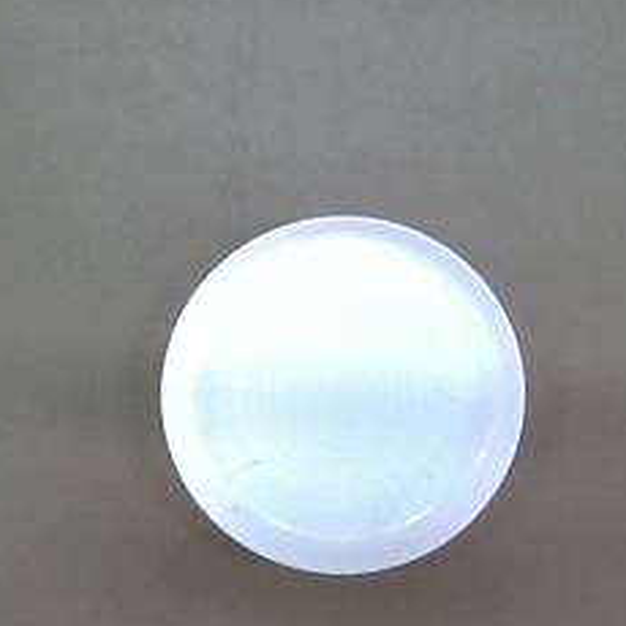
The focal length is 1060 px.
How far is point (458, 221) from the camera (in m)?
0.54
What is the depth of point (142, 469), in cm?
56.4
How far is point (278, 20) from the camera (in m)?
0.52
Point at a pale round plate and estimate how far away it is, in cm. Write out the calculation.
Position in the image: (347, 371)
Opposite edges: (184, 316), (503, 475)
Span in the image = √((503 − 184)² + (475 − 316)²) = 356 px
Physical span ≈ 18.3 cm
Distance from the camera = focal length × physical span / span in the image = 1060 × 18.3 / 356 = 54.5 cm
